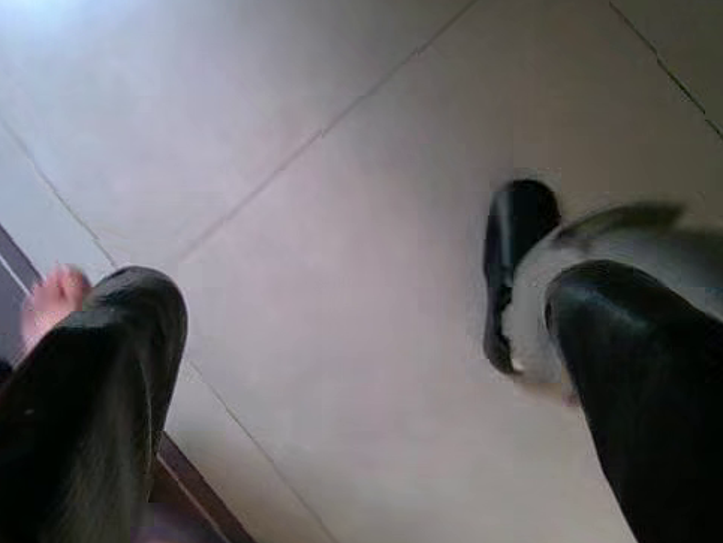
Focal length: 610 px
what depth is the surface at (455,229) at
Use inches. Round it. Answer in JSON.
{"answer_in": 25}
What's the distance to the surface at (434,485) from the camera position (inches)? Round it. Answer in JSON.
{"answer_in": 27}
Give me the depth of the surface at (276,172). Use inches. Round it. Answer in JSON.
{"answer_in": 25}
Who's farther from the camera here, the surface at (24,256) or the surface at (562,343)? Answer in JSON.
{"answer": "surface at (24,256)"}
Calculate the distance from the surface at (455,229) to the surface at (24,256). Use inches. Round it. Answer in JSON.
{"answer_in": 19}
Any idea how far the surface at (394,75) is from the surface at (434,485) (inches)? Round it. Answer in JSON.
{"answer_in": 17}
